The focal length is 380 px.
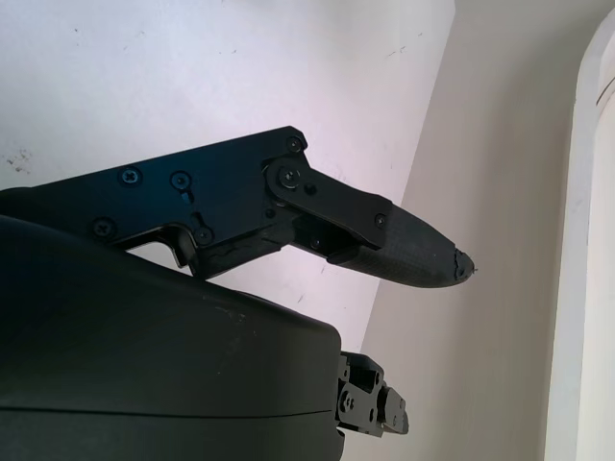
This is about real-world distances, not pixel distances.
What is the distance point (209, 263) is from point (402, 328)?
21.48 inches

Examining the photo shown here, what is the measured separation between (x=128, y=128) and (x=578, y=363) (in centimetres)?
53.4

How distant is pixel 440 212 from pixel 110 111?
0.546 meters

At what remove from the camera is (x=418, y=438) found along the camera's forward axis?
0.529 meters

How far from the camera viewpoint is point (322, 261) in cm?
45.1

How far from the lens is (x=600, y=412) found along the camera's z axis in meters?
0.492

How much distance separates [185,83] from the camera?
245mm

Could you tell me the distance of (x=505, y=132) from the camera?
26.22 inches

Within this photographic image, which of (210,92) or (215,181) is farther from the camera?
(210,92)

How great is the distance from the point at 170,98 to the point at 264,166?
0.183 metres

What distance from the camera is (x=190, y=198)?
0.077 meters

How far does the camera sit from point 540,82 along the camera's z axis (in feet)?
2.229

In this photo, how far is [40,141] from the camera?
0.177m

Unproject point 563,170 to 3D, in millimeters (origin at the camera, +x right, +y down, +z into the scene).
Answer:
(407, -100, 614)

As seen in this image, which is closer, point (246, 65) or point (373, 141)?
point (246, 65)

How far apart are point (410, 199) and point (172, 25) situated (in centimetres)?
50.5

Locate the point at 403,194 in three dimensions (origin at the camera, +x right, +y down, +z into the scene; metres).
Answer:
(0.152, -0.065, 0.659)

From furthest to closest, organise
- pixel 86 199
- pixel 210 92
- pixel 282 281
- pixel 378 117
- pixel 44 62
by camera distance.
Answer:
pixel 378 117 → pixel 282 281 → pixel 210 92 → pixel 44 62 → pixel 86 199

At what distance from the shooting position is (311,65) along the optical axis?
371 millimetres

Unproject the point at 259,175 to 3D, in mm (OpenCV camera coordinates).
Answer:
(-12, -13, 85)

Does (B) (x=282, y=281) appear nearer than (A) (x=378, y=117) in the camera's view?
Yes

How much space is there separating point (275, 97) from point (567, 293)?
44.9 centimetres

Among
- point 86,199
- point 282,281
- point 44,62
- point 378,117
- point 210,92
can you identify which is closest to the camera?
point 86,199
